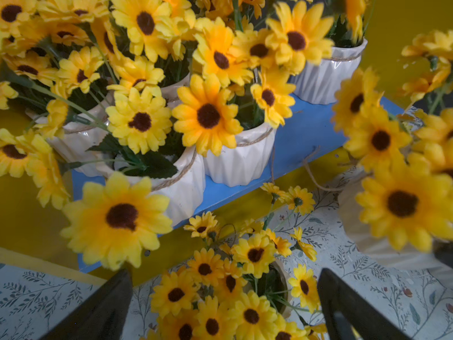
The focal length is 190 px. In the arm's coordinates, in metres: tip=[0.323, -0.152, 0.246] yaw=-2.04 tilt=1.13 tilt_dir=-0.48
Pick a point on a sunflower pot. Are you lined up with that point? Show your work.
Sunflower pot: at (239, 164)
Where the gripper would land if lowered straight down: (222, 299)
Offset right in the picture: about 0.016 m
Offset up in the picture: about 0.103 m
Picture right, in the arm's axes = (cos(yaw), sin(yaw)) = (cos(-2.04), sin(-2.04)) = (-0.452, -0.892)
Picture up, in the arm's axes = (-sin(yaw), cos(yaw)) = (0.892, -0.452)
Move = offset right * picture right + offset up * picture up = 0.016 * (-0.452, -0.892) + 0.103 * (0.892, -0.452) = (0.085, -0.061) m
Goal = tip + move = (0.323, -0.152) + (0.085, -0.061) = (0.408, -0.213) m
Length of the move = sqrt(0.085^2 + (-0.061)^2) = 0.105 m
Lined up (within 0.02 m)? 0.105 >= 0.02, so no
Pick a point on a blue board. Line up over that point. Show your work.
Blue board: at (307, 131)
Where the gripper would land if lowered straight down: (222, 299)
Offset right in the picture: about 0.127 m
Offset up in the picture: about 0.198 m
Picture right, in the arm's axes = (cos(yaw), sin(yaw)) = (cos(-2.04), sin(-2.04)) = (-0.452, -0.892)
Picture up, in the arm's axes = (-sin(yaw), cos(yaw)) = (0.892, -0.452)
Move = offset right * picture right + offset up * picture up = 0.127 * (-0.452, -0.892) + 0.198 * (0.892, -0.452) = (0.119, -0.203) m
Goal = tip + move = (0.323, -0.152) + (0.119, -0.203) = (0.442, -0.355) m
Length of the move = sqrt(0.119^2 + (-0.203)^2) = 0.235 m
Lined up already (within 0.02 m)? 0.235 >= 0.02, so no
